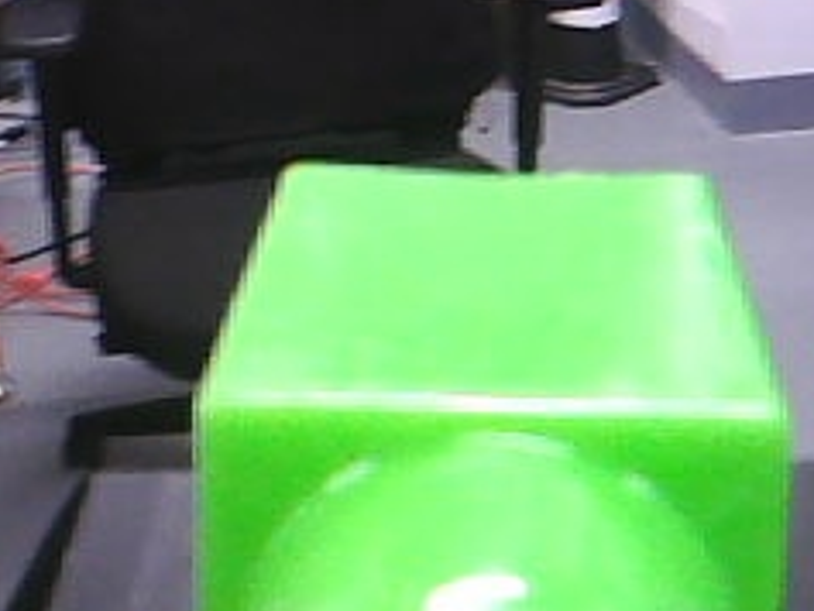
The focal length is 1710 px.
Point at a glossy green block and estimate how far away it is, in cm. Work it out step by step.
Position in the image: (496, 420)
Edge pixels: (203, 579), (780, 584)
Apparent size = sqrt((780 - 203)^2 + (584 - 579)^2) = 577 px
True size: about 3.0 cm
Distance = focal length * true size / apparent size = 1710 * 3.0 / 577 = 8.9 cm
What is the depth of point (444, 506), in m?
0.084
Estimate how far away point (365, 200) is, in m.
0.110
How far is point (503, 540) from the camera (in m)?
0.081
